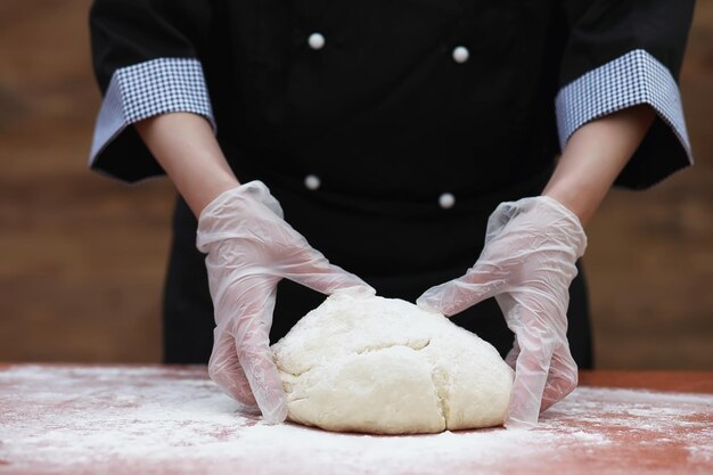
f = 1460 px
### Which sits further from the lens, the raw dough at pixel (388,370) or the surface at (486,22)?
The surface at (486,22) is further.

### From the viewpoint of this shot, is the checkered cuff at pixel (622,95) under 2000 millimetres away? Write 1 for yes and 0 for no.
1

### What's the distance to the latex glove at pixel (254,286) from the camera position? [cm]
The depth is 115.8 centimetres.

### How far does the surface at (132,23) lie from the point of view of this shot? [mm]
Estimated at 1323 millimetres.

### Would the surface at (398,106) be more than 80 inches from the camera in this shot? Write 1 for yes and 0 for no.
0

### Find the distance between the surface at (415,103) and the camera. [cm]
I'd say 135.6 centimetres.

